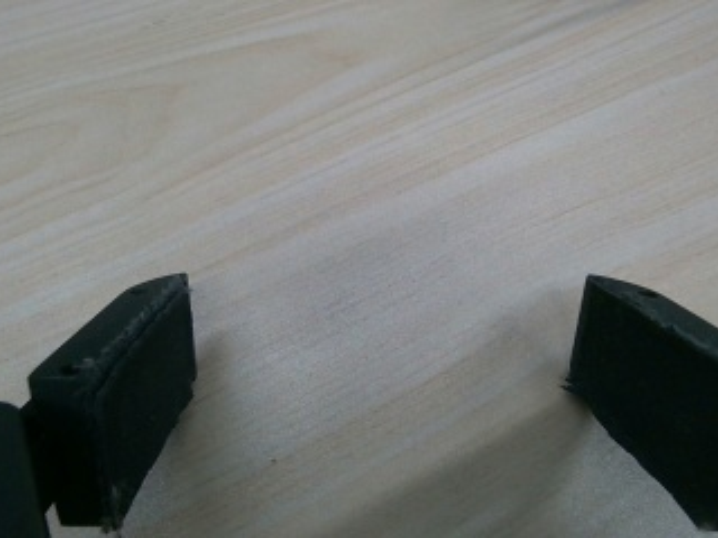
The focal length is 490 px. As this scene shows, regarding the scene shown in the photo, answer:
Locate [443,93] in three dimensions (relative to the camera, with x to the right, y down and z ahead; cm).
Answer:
(2.6, -5.6, 15.4)

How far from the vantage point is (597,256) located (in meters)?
0.13

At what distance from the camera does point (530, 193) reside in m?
0.14

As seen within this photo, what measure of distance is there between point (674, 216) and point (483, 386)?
0.240 feet

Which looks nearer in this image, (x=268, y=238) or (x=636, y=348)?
(x=636, y=348)

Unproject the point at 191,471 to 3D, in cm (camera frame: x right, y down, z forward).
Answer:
(-3.6, 4.4, 10.4)

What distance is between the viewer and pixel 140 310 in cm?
7.7

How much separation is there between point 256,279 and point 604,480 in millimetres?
91

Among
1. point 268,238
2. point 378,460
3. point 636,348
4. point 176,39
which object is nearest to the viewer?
point 636,348

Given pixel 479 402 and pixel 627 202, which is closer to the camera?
pixel 479 402

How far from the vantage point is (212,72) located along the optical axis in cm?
15.8

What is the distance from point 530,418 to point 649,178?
3.12 inches

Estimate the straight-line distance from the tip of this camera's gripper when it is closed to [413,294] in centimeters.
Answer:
1.3

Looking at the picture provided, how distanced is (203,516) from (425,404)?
0.175ft

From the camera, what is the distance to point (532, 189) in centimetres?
13.8

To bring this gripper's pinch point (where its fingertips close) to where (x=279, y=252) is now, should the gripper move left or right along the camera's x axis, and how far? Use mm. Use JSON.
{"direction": "left", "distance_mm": 27}

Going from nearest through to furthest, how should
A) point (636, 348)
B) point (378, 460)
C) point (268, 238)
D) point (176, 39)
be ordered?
1. point (636, 348)
2. point (378, 460)
3. point (268, 238)
4. point (176, 39)

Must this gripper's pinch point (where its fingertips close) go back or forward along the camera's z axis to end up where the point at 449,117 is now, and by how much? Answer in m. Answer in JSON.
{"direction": "forward", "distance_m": 0.036}

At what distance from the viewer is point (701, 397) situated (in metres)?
0.07

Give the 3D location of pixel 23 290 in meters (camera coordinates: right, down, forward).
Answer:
(-0.087, 0.006, 0.122)

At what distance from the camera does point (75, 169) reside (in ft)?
0.46

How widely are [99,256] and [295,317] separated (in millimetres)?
56

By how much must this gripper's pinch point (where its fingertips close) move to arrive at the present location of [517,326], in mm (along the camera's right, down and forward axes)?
(33, 6, 6)

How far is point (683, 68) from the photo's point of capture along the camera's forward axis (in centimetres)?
16.1

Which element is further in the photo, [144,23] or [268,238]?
[144,23]

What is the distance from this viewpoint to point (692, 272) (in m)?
0.13
